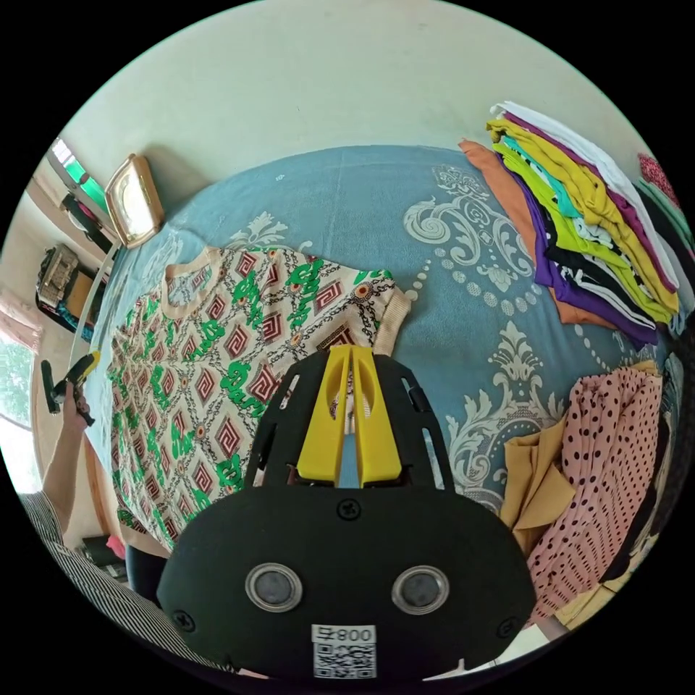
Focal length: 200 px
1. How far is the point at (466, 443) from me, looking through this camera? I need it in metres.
0.166m
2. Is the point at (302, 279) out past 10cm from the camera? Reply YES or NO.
YES
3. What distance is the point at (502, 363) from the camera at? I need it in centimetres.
17.9cm
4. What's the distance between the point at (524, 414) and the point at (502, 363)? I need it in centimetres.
6.0cm
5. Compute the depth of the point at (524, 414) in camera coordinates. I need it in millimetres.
157mm
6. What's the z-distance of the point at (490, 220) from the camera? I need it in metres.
0.230m
